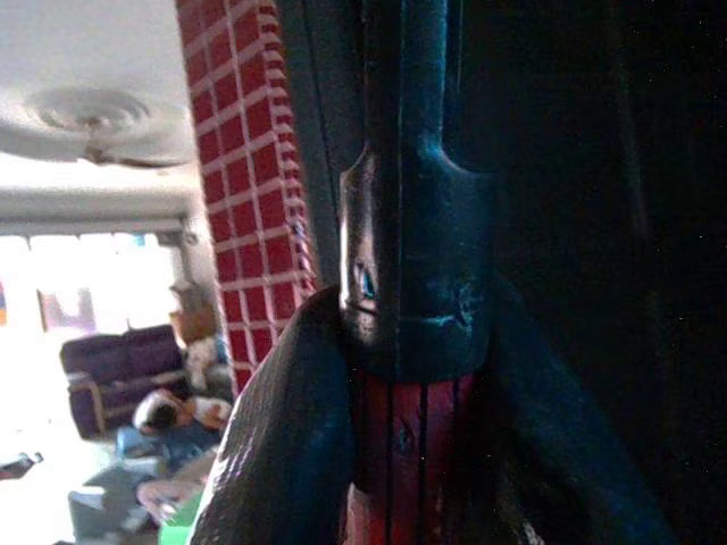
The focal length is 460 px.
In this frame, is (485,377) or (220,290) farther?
(220,290)

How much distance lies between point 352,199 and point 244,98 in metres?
0.550

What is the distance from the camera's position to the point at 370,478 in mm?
70

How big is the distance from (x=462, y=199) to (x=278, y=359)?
0.034 meters

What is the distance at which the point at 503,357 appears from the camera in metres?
0.064

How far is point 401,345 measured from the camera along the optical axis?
0.063m

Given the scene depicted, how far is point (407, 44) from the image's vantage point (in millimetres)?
58

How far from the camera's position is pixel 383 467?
6.8 cm

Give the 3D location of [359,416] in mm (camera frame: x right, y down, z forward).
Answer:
(-1, 22, 69)

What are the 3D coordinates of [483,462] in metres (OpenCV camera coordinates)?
(0.016, 0.027, 0.064)

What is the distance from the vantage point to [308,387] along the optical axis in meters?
0.061

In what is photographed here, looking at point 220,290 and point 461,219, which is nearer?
point 461,219

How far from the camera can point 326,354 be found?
0.066 metres

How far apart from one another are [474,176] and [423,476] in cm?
4.3

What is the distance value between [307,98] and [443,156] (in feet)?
1.629

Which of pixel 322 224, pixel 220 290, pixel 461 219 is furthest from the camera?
pixel 220 290

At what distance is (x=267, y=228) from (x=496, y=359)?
1.709ft

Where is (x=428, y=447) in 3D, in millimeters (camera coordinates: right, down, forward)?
(9, 26, 66)

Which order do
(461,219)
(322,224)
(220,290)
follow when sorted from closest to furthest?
(461,219), (322,224), (220,290)

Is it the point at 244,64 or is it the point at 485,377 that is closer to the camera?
the point at 485,377

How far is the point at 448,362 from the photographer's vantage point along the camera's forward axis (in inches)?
2.49

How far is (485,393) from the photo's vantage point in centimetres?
6.5
